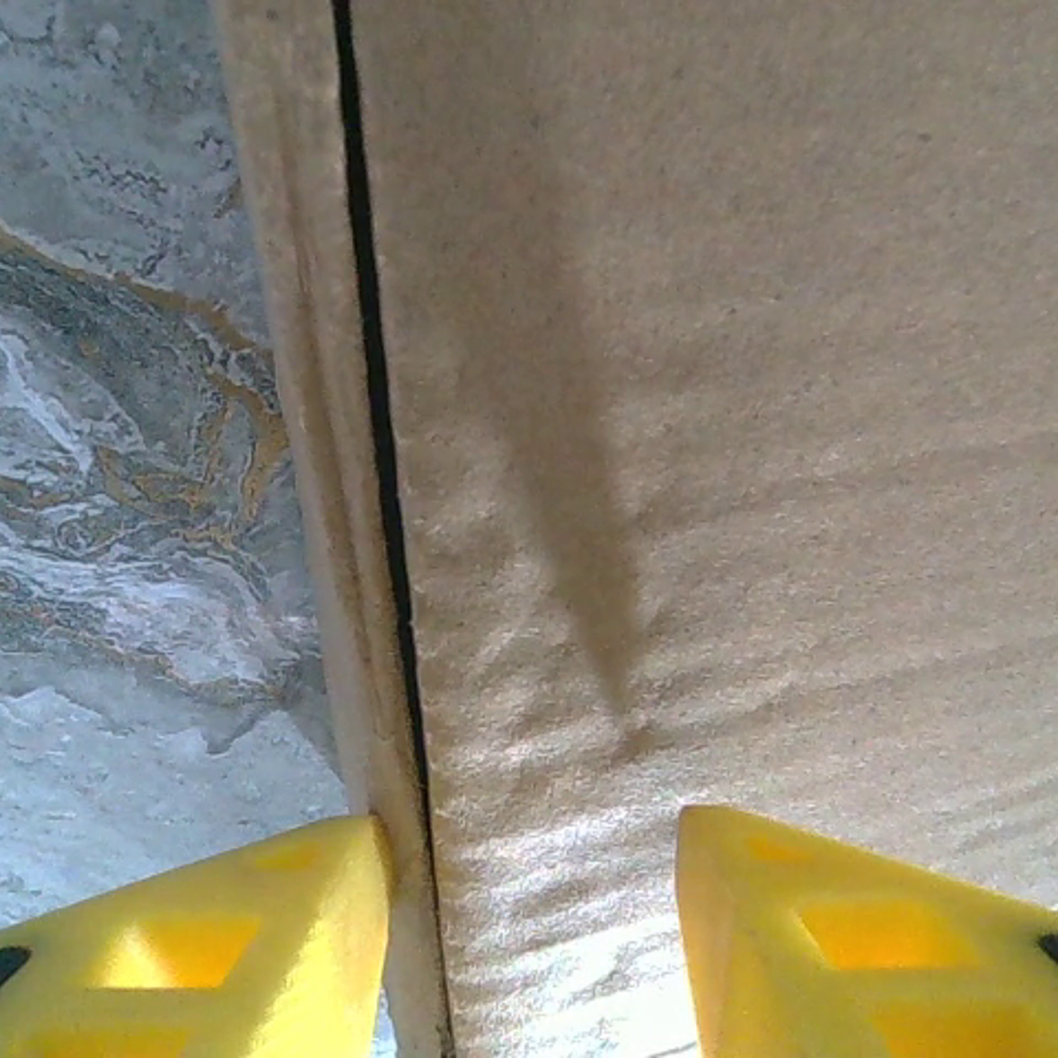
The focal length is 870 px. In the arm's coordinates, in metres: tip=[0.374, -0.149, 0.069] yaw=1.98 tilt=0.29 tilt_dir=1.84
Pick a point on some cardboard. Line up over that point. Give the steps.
Cardboard: pixel (794, 314)
Going straight down, the gripper lands at: (442, 632)
Error right in the picture: about 0.055 m
Error up in the picture: about 0.043 m
Picture right, in the arm's axes = (cos(yaw), sin(yaw)) = (cos(1.98), sin(1.98)) = (-0.398, 0.917)
Picture up, in the arm's axes = (-sin(yaw), cos(yaw)) = (-0.917, -0.398)
Move = error right * picture right + error up * picture up = 0.055 * (-0.398, 0.917) + 0.043 * (-0.917, -0.398) = (-0.061, 0.033) m
New position = tip + move = (0.374, -0.149) + (-0.061, 0.033) = (0.313, -0.116) m
Length of the move = sqrt((-0.061)^2 + 0.033^2) = 0.069 m
Lined up before moving (within 0.02 m)? 0.069 >= 0.02, so no
